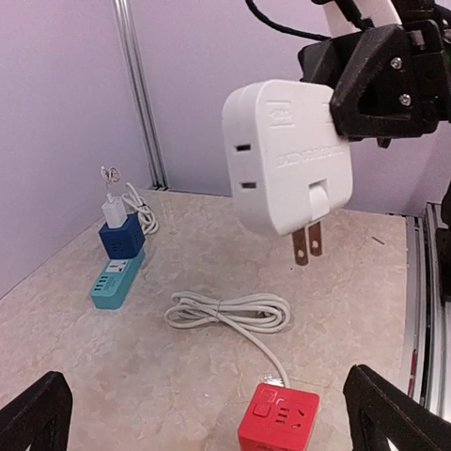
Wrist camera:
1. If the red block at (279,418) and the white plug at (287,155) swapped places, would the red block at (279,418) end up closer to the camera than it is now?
Yes
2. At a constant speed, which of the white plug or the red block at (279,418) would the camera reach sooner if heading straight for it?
The white plug
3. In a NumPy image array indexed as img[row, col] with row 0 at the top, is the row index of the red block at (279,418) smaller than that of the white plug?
No
